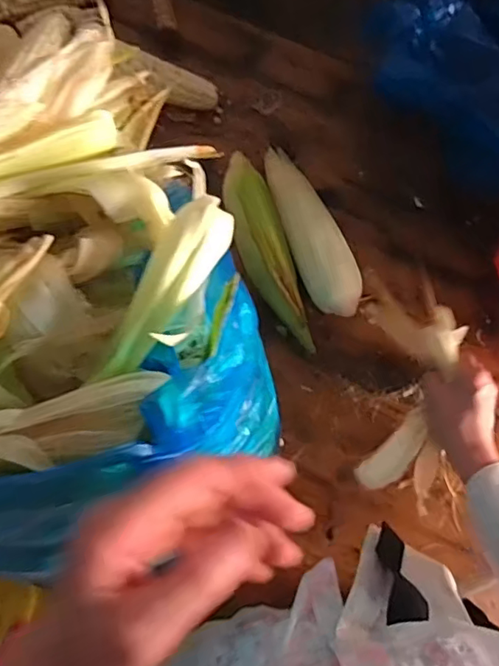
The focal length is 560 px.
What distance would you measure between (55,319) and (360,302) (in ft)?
1.199

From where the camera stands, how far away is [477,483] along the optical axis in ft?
1.605

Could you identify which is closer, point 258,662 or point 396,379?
point 258,662

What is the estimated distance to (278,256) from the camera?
615 millimetres

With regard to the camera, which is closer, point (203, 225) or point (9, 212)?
point (203, 225)

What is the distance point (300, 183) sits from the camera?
25.38 inches

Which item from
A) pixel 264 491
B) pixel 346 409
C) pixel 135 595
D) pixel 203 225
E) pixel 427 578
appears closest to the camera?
pixel 135 595

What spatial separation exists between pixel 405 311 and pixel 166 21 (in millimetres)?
500

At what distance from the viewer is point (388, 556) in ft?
1.680

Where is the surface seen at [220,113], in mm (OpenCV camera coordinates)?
(-36, -286, 718)

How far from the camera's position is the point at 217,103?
2.339ft

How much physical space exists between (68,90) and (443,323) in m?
0.421

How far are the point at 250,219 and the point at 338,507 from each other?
1.082ft

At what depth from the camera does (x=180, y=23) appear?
0.740 metres

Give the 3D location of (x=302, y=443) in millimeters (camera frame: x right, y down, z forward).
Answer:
(60, 119, 613)

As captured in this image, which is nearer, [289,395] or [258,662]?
[258,662]

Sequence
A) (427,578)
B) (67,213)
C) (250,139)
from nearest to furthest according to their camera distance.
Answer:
(67,213), (427,578), (250,139)

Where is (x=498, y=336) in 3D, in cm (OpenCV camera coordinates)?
(29.4, 0.3, 63.6)

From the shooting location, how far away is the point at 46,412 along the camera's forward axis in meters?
0.335

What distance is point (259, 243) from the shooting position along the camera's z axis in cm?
61.7

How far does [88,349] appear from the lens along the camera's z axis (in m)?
0.383

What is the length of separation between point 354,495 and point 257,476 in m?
0.373
